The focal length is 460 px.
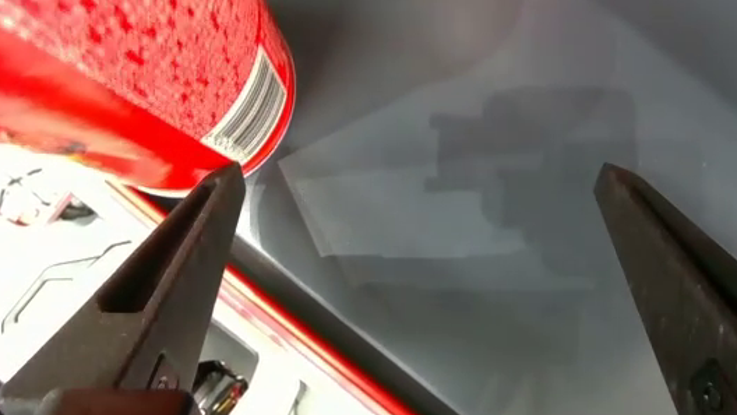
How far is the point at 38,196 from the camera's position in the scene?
1076mm

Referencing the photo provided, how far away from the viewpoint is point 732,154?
14.9cm

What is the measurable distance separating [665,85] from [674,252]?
88 mm

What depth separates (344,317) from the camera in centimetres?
14.1

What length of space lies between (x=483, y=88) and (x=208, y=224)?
9.6 centimetres

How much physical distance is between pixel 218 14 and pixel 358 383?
0.357 feet

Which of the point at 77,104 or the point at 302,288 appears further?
the point at 302,288

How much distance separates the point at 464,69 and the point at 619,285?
3.36 inches

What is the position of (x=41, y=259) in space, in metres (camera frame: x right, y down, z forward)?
(-0.744, 0.117, 1.064)

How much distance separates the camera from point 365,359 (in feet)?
0.465

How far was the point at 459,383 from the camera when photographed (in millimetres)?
140

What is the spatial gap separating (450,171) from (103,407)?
0.359 ft

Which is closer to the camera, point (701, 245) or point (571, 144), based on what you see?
point (701, 245)

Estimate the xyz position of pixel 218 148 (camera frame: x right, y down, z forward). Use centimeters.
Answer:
(-4.0, -1.6, 12.4)

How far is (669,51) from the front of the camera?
0.493 feet

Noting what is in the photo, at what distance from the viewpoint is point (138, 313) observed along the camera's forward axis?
78 mm

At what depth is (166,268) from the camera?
89 mm

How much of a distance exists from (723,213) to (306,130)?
0.457ft

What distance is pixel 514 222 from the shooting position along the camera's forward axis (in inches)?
5.69

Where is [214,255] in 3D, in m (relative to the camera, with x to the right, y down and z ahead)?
(-0.035, 0.011, 0.106)

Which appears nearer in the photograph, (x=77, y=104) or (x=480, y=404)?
(x=77, y=104)
